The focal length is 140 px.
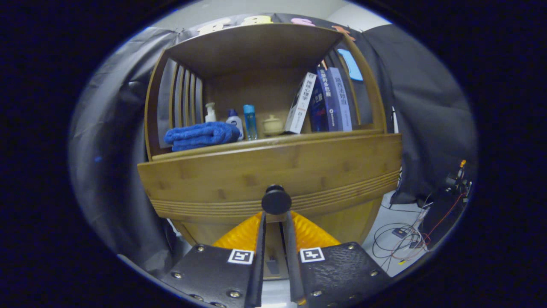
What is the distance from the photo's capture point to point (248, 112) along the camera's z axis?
18.54 inches

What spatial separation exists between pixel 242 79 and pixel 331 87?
39.8 centimetres

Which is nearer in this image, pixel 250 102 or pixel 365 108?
pixel 365 108

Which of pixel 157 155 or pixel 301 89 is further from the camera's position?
pixel 301 89

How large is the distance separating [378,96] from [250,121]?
1.379ft

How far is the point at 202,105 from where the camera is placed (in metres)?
0.52

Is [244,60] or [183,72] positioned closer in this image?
[183,72]

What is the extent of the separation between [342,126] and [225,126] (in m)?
0.33

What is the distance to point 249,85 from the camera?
53.7 centimetres

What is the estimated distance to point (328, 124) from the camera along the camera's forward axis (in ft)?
1.33

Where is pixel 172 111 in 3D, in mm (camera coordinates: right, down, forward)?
(-299, -160, 295)

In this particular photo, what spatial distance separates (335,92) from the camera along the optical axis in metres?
0.36

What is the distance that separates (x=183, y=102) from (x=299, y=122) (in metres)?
0.40

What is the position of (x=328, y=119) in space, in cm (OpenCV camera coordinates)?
(16.6, -14.3, 40.3)

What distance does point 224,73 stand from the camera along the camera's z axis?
1.646 ft

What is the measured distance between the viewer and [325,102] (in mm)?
391

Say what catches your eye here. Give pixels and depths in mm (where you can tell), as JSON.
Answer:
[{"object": "pump bottle", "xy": [210, 112], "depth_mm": 473}, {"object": "folded blue towel", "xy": [201, 134], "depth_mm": 273}, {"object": "lidded pot", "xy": [272, 124], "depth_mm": 471}, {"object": "bamboo cabinet", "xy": [257, 47]}, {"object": "pale floor", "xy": [384, 213], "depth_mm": 776}, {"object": "tabletop", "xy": [239, 145]}]

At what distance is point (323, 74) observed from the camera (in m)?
0.37
